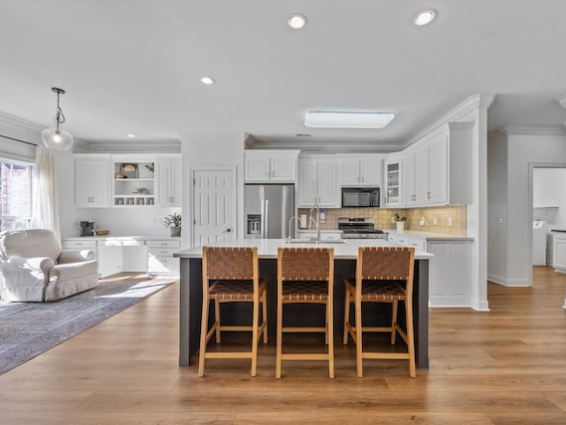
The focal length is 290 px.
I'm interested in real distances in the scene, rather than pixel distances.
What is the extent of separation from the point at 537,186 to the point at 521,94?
15.3ft

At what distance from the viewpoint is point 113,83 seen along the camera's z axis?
10.7 ft

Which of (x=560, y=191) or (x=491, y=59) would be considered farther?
(x=560, y=191)

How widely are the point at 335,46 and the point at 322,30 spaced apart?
0.25 metres

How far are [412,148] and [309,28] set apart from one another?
10.3 ft

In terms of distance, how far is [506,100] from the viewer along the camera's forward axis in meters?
3.52

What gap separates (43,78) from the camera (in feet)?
10.4

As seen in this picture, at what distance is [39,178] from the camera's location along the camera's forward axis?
500cm

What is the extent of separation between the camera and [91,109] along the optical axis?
4148mm

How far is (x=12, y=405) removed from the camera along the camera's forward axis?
6.15 feet

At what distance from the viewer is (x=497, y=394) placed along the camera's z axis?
1840 mm

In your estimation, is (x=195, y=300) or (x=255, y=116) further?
(x=255, y=116)

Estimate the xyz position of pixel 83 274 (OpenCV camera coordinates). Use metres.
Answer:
(-3.00, 0.93, 4.51)

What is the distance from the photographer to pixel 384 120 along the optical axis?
159 inches

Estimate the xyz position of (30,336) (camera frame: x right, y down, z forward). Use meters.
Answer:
(-2.43, 1.20, 2.91)

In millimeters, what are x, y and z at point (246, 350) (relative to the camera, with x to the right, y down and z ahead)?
(-308, 1174, 2477)

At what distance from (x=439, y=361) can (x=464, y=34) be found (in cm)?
261

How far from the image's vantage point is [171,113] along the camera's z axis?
425 cm

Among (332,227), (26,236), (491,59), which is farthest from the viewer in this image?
(332,227)

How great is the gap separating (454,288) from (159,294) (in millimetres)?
4125

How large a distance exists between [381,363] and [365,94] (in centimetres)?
285

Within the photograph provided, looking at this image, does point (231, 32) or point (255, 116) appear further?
point (255, 116)

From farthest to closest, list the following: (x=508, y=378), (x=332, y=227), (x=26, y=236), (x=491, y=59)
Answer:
(x=332, y=227), (x=26, y=236), (x=491, y=59), (x=508, y=378)
